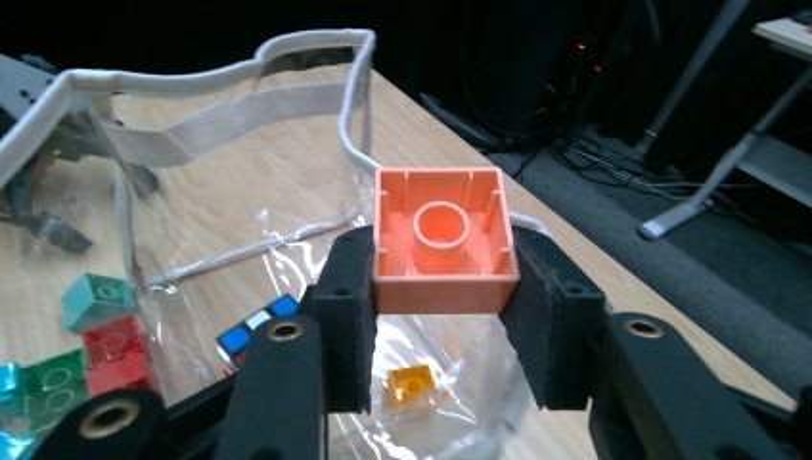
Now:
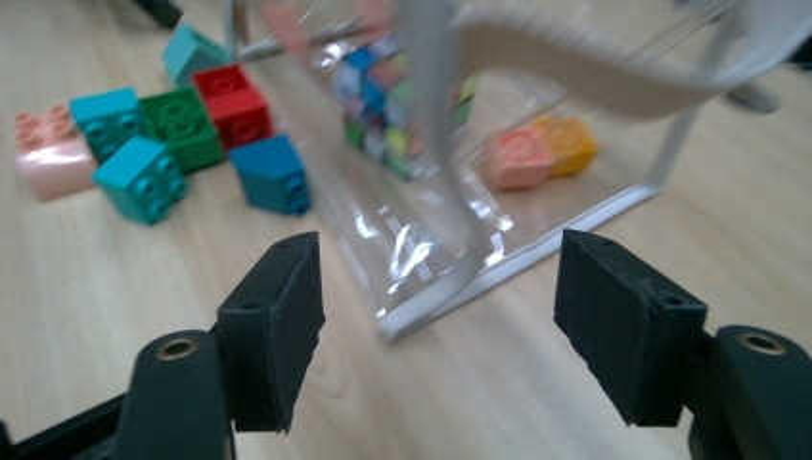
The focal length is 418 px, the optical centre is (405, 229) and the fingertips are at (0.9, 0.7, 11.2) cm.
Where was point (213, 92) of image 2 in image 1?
[100, 355]
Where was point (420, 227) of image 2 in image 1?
out of view
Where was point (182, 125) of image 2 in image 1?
[62, 395]
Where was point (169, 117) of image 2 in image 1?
[51, 386]
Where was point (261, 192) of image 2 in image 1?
out of view
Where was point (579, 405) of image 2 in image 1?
out of view
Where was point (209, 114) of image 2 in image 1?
[90, 384]
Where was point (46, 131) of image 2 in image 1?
out of view
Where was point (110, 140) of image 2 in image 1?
out of view
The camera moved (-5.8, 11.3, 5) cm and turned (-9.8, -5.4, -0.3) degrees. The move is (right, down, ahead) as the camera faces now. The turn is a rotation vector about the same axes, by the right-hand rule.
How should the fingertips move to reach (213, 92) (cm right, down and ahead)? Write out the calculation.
Same point in image 1: (100, 355)
Lens distortion: small
Corrected for the turn = (100, 355) rotated by (9.8, 5.4, 0.3) degrees = (165, 274)
Parallax in y = 274 − 92 = 182 px
Pixels from centre = 274 − 229 = 45 px
Depth = (focal length × move down − pixels from centre × move ahead) ÷ parallax = (418 × 11.3 − 45 × 5) ÷ 182 = (4723.4 − 225) ÷ 182 = 4498.4 ÷ 182 = 24.7 cm
Right of the camera = (x − centre x) × depth ÷ focal length = (213 − 405) × 24.7 ÷ 418 = -11.3 cm
Down from the camera = (y − centre y) × depth ÷ focal length = (92 − 229) × 24.7 ÷ 418 = -8.1 cm
Offset = (right, down, depth) − fingertips = (-11.3, -8.1, 24.7) − (0.9, 0.7, 11.2) = (-12.2, -8.8, 13.5) cm
Between the fingers? no
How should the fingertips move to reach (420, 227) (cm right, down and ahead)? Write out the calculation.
Same point in image 1: out of view, so can't triangulate
Estimated depth ≈ 23.5 cm
Right of the camera = (x − centre x) × depth ÷ focal length = (420 − 405) × 23.5 ÷ 418 = 0.8 cm
Down from the camera = (y − centre y) × depth ÷ focal length = (227 − 229) × 23.5 ÷ 418 = -0.1 cm
Offset = (right, down, depth) − fingertips = (0.8, -0.1, 23.5) − (0.9, 0.7, 11.2) = (-0.1, -0.8, 12.3) cm
Between the fingers? no
